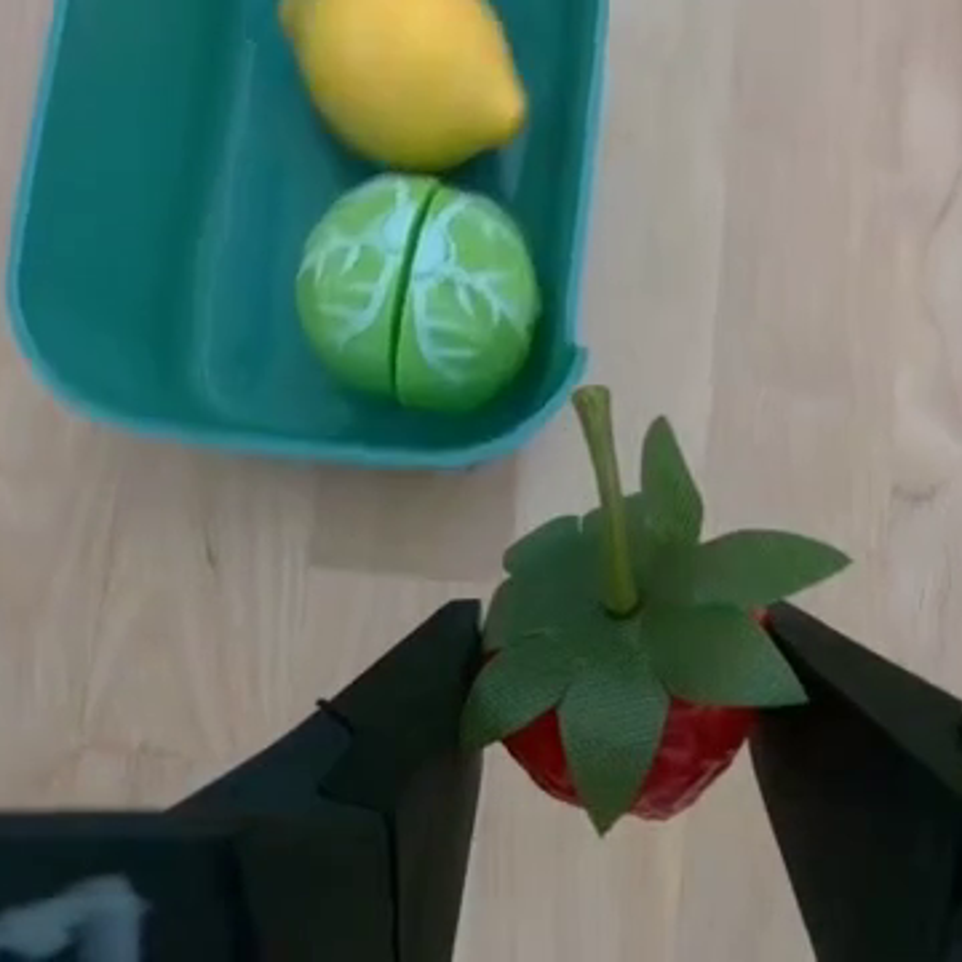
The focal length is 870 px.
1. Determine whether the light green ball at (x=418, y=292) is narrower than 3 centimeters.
no
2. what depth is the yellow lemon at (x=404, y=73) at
Close to 18.3 centimeters.
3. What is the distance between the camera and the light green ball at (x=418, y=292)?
17.3 centimeters from the camera.
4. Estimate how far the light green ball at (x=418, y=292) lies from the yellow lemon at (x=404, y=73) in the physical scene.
~5.0 centimeters
